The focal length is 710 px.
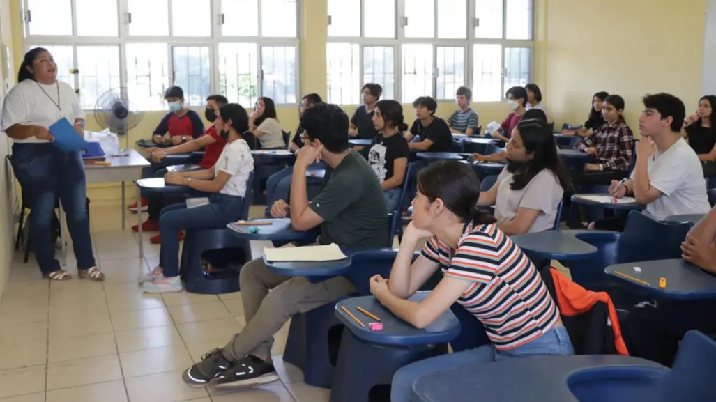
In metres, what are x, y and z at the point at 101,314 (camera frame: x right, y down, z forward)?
(-1.38, 0.61, 3.82)

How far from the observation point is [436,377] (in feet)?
4.84

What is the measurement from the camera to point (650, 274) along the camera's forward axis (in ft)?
7.43

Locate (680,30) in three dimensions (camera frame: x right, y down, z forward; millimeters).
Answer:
(3373, -1785, 7445)

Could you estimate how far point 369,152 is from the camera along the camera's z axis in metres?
4.95

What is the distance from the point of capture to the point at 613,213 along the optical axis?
521 cm

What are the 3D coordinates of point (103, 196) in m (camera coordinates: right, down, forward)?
(-2.75, -0.05, 7.70)

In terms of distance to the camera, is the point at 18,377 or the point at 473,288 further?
the point at 18,377

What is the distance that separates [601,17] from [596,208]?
13.2 ft

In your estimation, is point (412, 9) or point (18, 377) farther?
point (412, 9)

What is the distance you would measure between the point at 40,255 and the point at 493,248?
3.51 meters

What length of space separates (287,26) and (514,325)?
7.11m

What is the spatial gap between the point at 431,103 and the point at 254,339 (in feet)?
13.7

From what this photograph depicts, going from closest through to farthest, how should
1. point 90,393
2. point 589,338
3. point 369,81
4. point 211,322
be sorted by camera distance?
point 589,338, point 90,393, point 211,322, point 369,81

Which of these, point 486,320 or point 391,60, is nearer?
point 486,320

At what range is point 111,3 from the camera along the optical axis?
769 centimetres

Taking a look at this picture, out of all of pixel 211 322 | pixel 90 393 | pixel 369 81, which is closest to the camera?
pixel 90 393

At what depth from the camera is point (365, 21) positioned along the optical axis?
8.92m

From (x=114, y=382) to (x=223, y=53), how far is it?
232 inches

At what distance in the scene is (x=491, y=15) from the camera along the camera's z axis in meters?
9.56

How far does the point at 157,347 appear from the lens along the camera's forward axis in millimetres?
3322

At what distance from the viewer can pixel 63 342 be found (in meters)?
3.40

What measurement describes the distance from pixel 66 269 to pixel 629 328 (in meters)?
3.68
